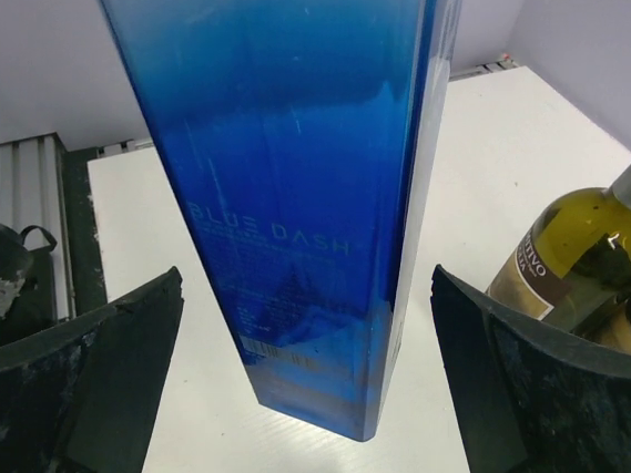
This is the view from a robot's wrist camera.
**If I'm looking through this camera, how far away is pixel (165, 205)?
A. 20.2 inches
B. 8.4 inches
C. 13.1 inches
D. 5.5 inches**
A

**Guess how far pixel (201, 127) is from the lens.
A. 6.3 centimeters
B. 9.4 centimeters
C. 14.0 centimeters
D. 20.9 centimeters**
B

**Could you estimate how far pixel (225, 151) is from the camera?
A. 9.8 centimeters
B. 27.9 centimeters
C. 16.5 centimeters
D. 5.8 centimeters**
A

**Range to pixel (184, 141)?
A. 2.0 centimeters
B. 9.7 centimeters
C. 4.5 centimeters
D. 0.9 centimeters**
B

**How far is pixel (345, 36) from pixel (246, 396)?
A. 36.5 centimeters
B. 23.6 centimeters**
A

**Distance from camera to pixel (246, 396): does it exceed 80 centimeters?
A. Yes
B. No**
B

